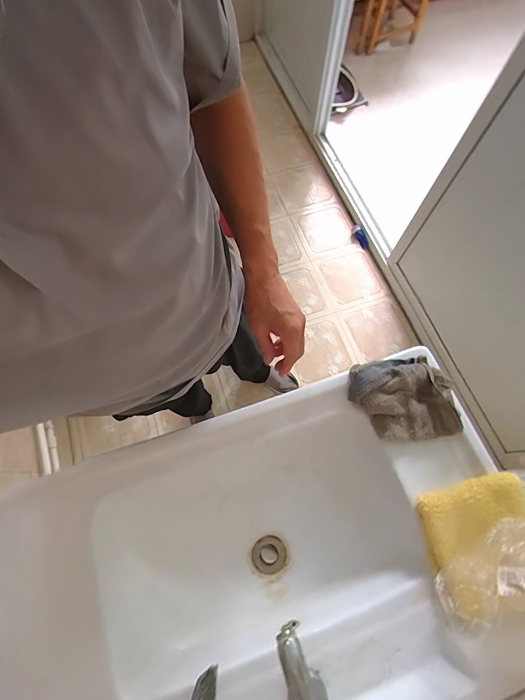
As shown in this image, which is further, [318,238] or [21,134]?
[318,238]

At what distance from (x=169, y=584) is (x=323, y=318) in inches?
48.38

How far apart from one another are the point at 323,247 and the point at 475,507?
1399mm

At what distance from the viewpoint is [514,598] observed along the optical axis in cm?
42.0

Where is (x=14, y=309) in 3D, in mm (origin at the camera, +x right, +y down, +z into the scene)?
(-160, -26, 218)

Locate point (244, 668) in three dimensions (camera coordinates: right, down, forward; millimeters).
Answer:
(-26, 464, 494)

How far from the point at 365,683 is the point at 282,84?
2.501 meters

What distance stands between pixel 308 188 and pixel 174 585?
1.820 meters

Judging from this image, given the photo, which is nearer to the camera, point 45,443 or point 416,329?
point 45,443

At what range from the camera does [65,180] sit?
0.198 meters

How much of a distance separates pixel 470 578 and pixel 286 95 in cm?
237.0

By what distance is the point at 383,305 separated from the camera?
62.95 inches

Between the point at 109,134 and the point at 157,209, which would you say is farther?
the point at 157,209

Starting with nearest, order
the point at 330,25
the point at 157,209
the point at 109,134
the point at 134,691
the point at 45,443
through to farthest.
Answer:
the point at 109,134
the point at 157,209
the point at 134,691
the point at 45,443
the point at 330,25

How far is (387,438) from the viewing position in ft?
1.874

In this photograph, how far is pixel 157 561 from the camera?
0.572 metres

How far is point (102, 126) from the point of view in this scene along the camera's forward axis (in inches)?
7.90

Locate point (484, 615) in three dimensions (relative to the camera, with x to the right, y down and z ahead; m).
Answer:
(0.277, 0.332, 0.423)

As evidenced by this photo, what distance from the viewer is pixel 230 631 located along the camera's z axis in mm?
562

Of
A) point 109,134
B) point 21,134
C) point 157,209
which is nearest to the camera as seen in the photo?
point 21,134

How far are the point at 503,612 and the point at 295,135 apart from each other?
223.3 cm

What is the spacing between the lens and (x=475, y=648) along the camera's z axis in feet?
1.454

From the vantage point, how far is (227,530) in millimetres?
650
